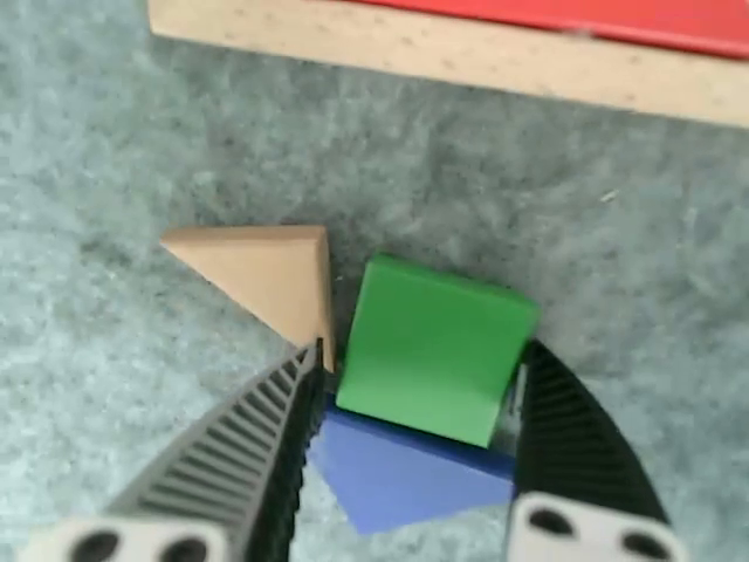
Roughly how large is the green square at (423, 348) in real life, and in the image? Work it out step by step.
Physical size ~ 3.4 cm
Edges: (352, 328), (512, 373)
Size in the image = sqrt((512 - 352)**2 + (373 - 328)**2) = 166 px
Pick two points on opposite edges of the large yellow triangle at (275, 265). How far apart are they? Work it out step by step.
Physical size ~ 2.2 cm
Edges: (244, 307), (304, 226)
Size in the image = sqrt((304 - 244)**2 + (307 - 226)**2) = 101 px
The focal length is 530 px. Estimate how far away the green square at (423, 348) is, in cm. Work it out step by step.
Distance = focal length * physical size / size in the image = 530 * 3.4 / 166 = 10.9 cm
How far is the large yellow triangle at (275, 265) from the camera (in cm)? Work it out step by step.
Distance = focal length * physical size / size in the image = 530 * 2.2 / 101 = 11.5 cm
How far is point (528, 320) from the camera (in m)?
0.105
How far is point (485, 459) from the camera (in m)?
0.122
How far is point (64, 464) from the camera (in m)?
0.148
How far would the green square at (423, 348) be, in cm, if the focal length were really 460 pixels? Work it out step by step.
Distance = focal length * physical size / size in the image = 460 * 3.4 / 166 = 9.4 cm
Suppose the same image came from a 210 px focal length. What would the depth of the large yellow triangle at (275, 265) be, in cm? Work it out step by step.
Distance = focal length * physical size / size in the image = 210 * 2.2 / 101 = 4.6 cm
